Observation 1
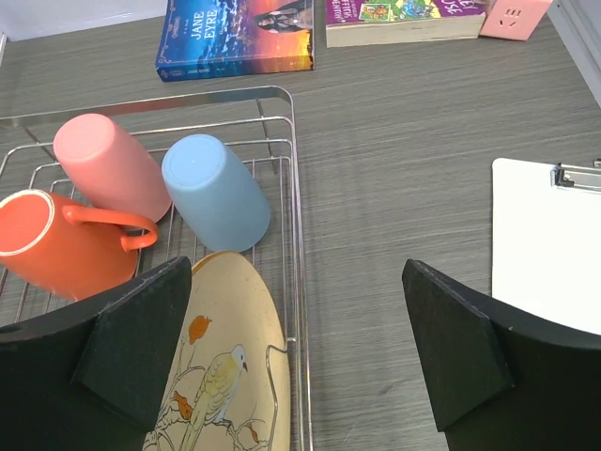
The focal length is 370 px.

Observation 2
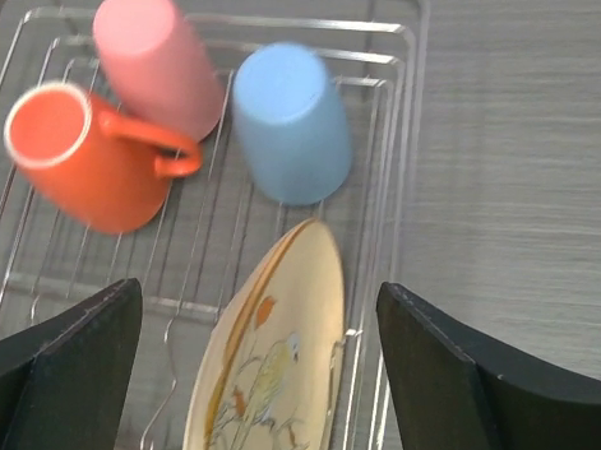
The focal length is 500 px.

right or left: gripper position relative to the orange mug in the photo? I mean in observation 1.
right

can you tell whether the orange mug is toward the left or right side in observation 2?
left

